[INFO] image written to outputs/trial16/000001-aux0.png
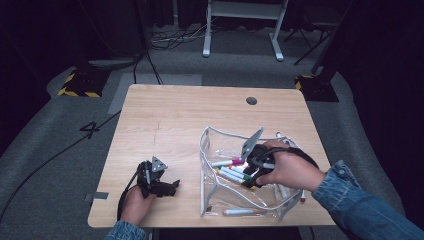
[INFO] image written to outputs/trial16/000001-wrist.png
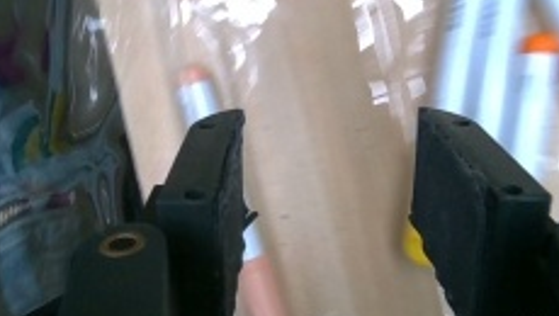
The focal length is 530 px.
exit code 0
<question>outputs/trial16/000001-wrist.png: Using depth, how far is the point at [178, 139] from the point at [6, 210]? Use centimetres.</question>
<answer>10.9 cm</answer>
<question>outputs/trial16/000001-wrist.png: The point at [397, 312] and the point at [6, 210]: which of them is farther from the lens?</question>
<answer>the point at [6, 210]</answer>
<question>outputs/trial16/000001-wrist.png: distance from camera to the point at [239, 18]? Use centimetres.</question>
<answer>24.2 cm</answer>
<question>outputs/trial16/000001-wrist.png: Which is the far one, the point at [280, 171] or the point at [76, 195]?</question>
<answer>the point at [76, 195]</answer>
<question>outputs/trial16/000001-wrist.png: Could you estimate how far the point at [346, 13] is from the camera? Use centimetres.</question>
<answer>23.7 cm</answer>
